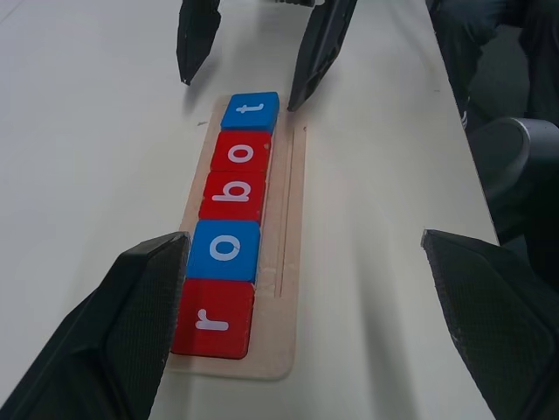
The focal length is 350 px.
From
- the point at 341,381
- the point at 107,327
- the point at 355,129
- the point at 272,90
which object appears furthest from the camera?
the point at 272,90

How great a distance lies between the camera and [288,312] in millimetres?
143

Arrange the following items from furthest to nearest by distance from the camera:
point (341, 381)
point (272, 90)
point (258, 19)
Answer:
point (258, 19) > point (272, 90) > point (341, 381)

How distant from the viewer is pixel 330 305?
0.146 m

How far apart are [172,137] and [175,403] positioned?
5.93 inches

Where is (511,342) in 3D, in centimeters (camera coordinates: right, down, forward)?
(4.5, 2.5, 6.6)

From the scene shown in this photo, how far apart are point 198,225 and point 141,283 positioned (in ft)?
0.313

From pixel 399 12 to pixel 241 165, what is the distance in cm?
20.2

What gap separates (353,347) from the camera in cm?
13.5

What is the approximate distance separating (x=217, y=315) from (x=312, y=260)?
0.048 metres

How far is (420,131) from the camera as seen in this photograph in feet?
0.656

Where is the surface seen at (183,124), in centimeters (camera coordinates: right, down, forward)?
(-6.2, -5.6, 22.3)

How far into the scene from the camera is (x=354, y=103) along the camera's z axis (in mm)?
217

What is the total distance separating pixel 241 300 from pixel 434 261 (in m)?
0.078

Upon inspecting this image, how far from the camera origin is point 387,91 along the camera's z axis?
0.222 m

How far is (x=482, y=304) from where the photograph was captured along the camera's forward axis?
75mm

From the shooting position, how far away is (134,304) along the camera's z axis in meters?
0.068

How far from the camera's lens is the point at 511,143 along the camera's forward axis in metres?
0.336

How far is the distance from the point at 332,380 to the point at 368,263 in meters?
0.052

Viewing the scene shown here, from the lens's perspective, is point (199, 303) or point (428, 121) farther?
point (428, 121)

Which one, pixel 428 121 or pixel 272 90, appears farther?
pixel 272 90

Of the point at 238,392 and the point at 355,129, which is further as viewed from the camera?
the point at 355,129

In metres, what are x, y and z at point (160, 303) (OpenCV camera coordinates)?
(-0.028, 0.021, 0.081)
